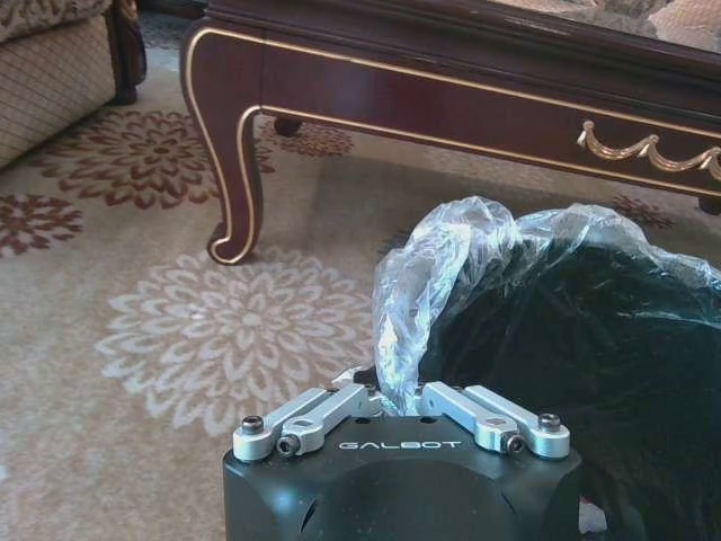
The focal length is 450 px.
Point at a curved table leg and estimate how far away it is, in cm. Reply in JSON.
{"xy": [221, 95], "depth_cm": 67.4}
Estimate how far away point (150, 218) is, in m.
0.94
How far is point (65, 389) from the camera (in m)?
0.60
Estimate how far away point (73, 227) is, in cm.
87.0
